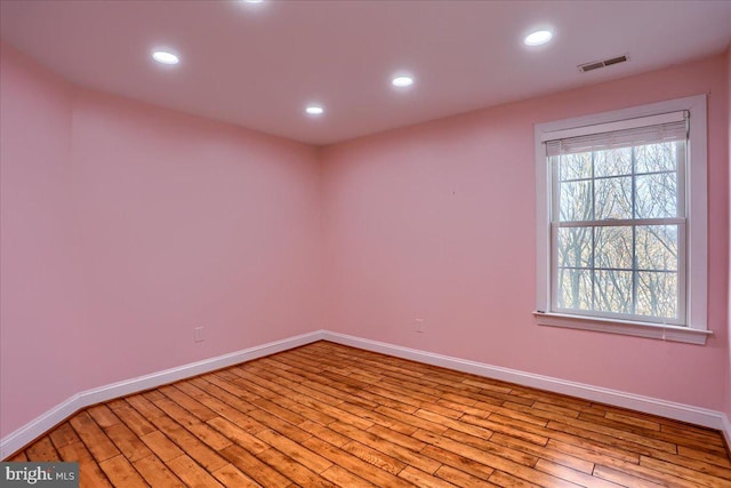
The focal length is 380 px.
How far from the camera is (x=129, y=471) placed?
218 cm

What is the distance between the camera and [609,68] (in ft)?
9.05

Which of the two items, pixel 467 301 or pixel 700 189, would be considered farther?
pixel 467 301

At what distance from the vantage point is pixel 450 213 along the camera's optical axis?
153 inches

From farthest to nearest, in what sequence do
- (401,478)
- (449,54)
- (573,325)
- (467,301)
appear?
(467,301), (573,325), (449,54), (401,478)

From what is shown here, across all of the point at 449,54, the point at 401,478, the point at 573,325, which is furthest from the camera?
the point at 573,325

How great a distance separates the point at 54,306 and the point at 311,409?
6.62ft

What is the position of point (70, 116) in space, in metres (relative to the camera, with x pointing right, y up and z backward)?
(-2.27, 0.98, -2.96)

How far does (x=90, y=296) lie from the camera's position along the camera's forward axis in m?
3.08

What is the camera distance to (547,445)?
2.43 m

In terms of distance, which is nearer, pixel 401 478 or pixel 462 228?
pixel 401 478

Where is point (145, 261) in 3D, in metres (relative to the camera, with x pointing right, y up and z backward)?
(-1.95, -0.15, -3.41)

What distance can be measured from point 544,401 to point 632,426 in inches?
23.3

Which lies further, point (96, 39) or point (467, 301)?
point (467, 301)

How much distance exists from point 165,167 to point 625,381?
4266 mm

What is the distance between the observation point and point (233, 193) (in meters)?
4.08

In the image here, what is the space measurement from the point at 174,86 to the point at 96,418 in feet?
8.47

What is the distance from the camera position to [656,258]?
2.88m

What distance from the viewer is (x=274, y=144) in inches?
178

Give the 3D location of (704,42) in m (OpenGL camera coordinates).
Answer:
(2.13, 1.27, -2.42)

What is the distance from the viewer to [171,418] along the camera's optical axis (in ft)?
9.29

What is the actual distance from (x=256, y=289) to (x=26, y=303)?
80.6 inches

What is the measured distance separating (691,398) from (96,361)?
4.49 metres
